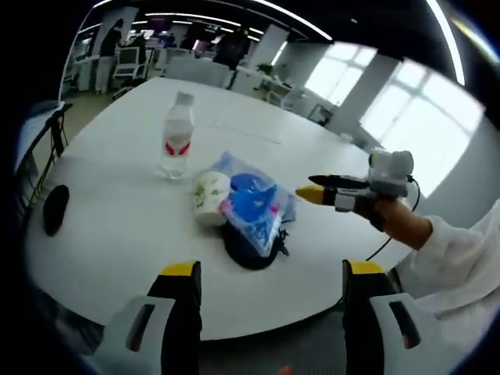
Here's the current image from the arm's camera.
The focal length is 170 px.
Measured in 3D, the distance from the blue crinkled packet seen at x=259, y=205 to the paper cup seen at x=212, y=185 is 9.2 cm.
Along its longest axis, the paper cup measures 9.2 cm.
